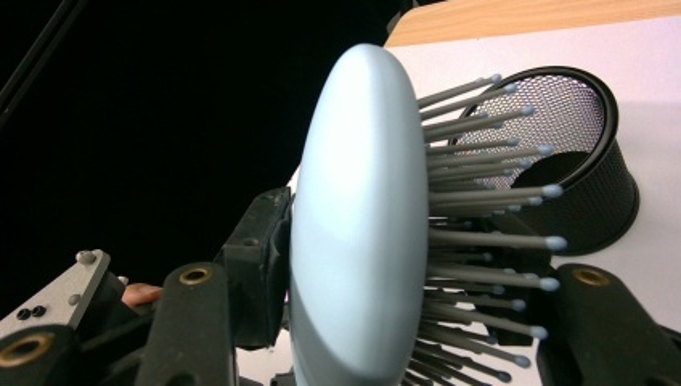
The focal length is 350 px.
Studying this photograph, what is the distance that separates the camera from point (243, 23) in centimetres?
105.9

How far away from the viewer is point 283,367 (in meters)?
0.377

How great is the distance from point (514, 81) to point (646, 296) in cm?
14.9

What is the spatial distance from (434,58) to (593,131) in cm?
26.7

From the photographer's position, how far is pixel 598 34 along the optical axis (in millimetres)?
299

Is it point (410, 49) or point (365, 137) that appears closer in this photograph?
point (365, 137)

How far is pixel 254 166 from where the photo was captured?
1196 millimetres

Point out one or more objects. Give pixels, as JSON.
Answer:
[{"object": "bristles", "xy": [482, 234]}]

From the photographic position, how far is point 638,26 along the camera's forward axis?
0.278 metres

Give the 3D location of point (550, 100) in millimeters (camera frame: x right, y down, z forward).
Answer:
(130, -57, 214)

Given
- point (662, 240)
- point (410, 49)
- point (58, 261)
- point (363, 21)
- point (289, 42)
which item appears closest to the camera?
point (662, 240)

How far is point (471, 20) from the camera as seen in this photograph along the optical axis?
45.2cm

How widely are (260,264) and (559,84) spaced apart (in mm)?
208

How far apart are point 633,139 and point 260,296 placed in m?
0.287

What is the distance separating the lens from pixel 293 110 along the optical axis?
122.8cm

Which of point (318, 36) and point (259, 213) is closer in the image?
point (259, 213)

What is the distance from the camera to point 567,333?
59 mm

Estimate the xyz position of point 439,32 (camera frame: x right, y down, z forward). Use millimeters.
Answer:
(139, -223, 487)
